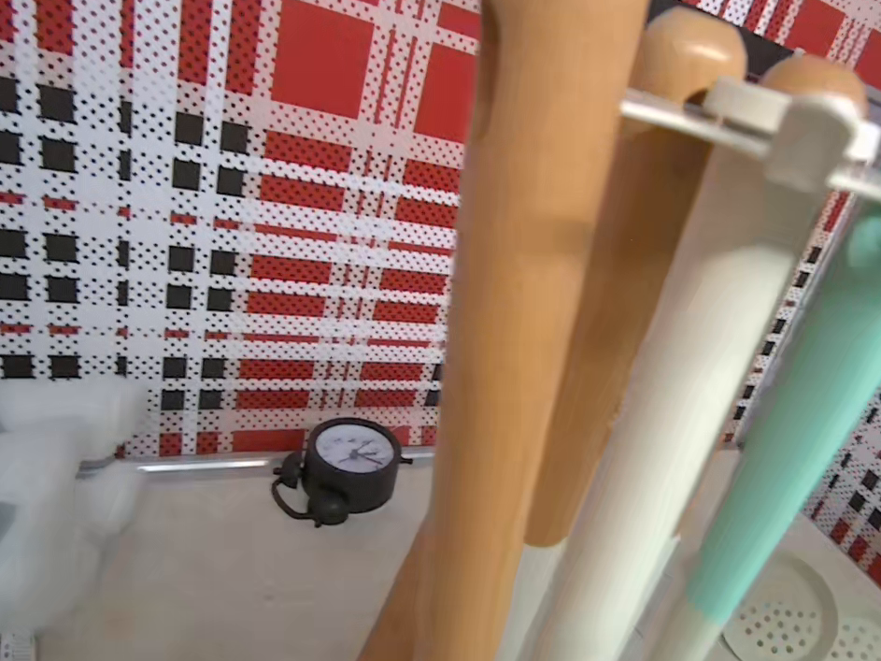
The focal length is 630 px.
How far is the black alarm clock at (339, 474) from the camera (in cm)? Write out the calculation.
True size ~ 11.0 cm
Opposite edges: (298, 518), (385, 428)
Size in pixels = sqrt((385 - 298)**2 + (518 - 428)**2) = 125 px
Distance = focal length * true size / size in pixels = 630 * 11.0 / 125 = 55.4 cm
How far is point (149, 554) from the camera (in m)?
0.473
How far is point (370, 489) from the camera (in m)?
0.569
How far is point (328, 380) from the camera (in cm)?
64.1
